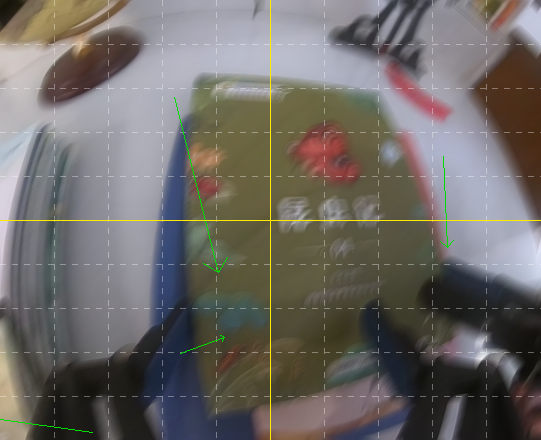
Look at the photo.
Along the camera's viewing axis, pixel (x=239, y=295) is 4.4 inches out.
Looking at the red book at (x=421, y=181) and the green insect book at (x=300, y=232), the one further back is the red book.
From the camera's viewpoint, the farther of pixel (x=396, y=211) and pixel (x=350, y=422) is pixel (x=396, y=211).
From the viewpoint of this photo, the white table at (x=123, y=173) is 5.6 inches away.
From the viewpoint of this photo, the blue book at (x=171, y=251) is 4.9 inches away.
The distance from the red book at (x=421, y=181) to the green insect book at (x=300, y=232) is 5.1 inches.
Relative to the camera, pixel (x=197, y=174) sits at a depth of 5.2 inches.
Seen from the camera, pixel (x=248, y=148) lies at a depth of 5.7 inches.
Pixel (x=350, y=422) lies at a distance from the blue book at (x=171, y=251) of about 5.8 inches.
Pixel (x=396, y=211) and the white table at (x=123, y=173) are 7.4 inches apart.
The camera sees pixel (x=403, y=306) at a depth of 4.9 inches.
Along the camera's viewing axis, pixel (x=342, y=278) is 4.9 inches out.
